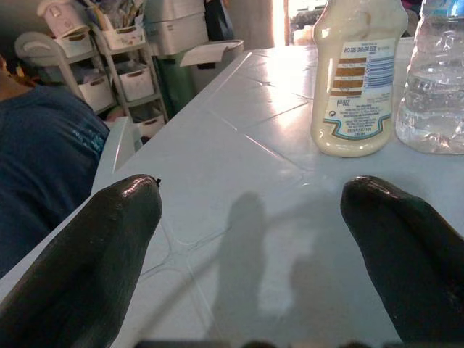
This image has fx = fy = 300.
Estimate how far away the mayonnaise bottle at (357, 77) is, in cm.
20.6
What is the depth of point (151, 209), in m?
0.095
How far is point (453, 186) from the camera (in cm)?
19.2
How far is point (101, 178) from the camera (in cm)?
47.4
